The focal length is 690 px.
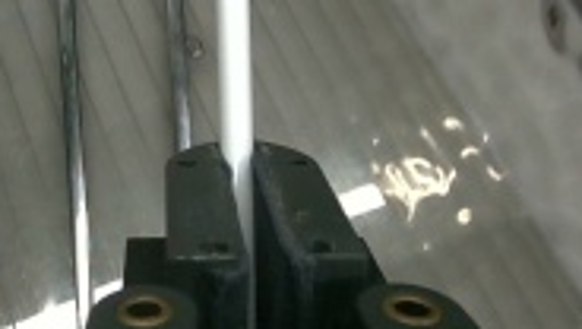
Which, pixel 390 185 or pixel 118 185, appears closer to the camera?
pixel 118 185

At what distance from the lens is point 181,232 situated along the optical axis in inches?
3.19

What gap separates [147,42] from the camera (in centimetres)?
20.9

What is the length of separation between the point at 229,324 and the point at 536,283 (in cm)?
15.0

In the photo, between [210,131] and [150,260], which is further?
[210,131]

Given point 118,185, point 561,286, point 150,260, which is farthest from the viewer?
point 561,286

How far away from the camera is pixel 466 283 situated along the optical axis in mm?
201

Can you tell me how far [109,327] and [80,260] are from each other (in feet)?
0.383

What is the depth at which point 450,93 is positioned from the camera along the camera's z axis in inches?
8.95

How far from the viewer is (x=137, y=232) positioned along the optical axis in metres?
0.182

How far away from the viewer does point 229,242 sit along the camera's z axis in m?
0.079

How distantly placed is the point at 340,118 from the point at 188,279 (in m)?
0.143

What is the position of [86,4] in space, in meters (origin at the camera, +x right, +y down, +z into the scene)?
(-0.065, -0.051, 0.210)

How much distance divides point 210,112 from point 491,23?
3.29 inches

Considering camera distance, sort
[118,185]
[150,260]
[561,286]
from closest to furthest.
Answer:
[150,260], [118,185], [561,286]

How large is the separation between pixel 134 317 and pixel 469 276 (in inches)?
5.89

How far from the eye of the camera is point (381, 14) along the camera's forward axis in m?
0.234

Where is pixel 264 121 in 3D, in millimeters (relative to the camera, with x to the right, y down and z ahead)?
(-9, -13, 207)

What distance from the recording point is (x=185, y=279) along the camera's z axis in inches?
2.99

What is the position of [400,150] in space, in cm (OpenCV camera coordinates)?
(3.2, -0.4, 21.4)

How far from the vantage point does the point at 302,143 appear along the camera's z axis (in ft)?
0.679

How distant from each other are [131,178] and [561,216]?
0.397 ft
